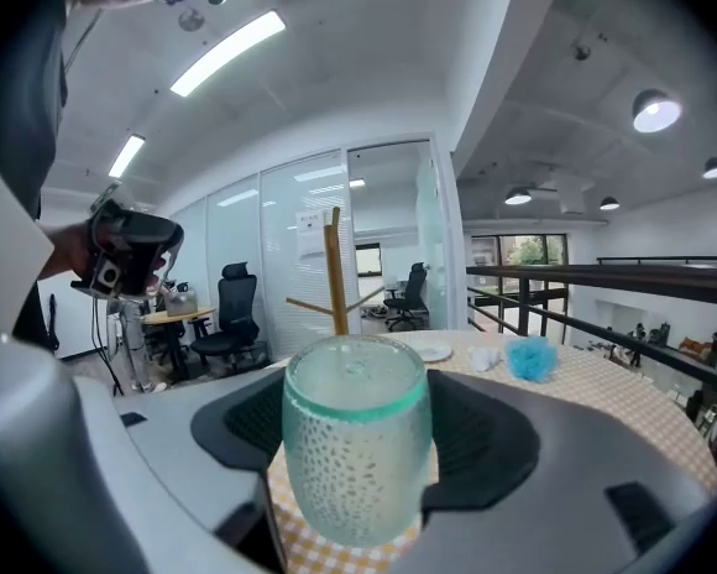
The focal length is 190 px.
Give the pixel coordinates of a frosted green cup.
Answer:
(354, 445)

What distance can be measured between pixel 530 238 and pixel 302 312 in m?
6.38

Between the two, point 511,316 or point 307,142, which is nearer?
point 307,142

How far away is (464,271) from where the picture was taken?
160.2cm

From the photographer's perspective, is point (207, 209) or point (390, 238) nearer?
point (207, 209)

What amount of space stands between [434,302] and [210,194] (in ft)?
11.68

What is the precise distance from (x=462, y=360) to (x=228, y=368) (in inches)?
103.41

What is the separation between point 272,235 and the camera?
6.638ft

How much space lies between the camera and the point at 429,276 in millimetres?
2479

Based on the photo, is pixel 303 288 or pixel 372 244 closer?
pixel 303 288

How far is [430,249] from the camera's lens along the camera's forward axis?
2.27 meters

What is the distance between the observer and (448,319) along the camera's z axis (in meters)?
1.70

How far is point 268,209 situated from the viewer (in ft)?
6.55

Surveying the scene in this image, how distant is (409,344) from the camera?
0.63 m

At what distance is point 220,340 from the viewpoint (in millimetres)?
1463

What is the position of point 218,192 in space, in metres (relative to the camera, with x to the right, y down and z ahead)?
(-2.046, -1.358, 2.164)

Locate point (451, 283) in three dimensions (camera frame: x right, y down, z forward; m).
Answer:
(0.877, -0.026, 1.642)

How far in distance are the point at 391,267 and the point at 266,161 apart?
149.91 inches
